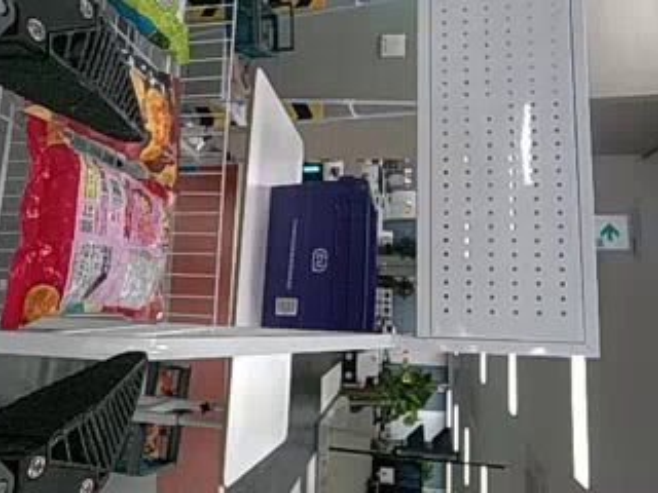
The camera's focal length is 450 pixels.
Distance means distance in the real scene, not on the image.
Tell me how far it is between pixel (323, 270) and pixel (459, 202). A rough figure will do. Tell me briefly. Around 863 millimetres.
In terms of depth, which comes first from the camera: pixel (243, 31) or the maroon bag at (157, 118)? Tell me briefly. I'd say the maroon bag at (157, 118).
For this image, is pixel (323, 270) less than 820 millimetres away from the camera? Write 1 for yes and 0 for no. 0
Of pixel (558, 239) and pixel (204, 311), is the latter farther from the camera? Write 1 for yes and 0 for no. 1
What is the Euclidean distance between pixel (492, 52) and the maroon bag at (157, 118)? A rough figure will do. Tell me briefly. It comes to 381 millimetres.
